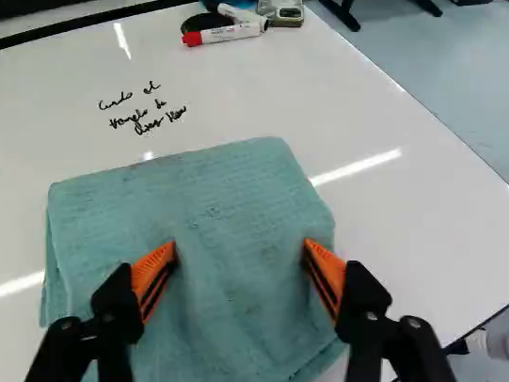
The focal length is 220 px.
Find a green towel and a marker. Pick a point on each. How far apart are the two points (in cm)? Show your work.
Green towel: at (240, 334), depth ≈ 16.3 cm
Marker: at (244, 30), depth ≈ 34.5 cm
Gap across the image ≈ 36.6 cm
Depth gap = 34.5 - 16.3 = 18.2 cm
Distance = √(gap across the image² + depth gap²) = √(36.6² + 18.2²) = 40.9 cm
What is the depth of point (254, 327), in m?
0.165
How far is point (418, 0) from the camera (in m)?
1.984
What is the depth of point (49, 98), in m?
0.296
